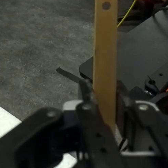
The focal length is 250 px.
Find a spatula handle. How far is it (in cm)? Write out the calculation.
Position in the image: (105, 43)
Opposite edges: (93, 54), (116, 55)
Span in pixels = √((116 - 93)² + (55 - 54)²) = 23 px
Physical span ≈ 1.3 cm
Distance = focal length · physical span / span in pixels = 250 · 1.3 / 23 = 14.1 cm
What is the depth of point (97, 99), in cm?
14.6
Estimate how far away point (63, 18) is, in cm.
255.3
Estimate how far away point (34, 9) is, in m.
2.912
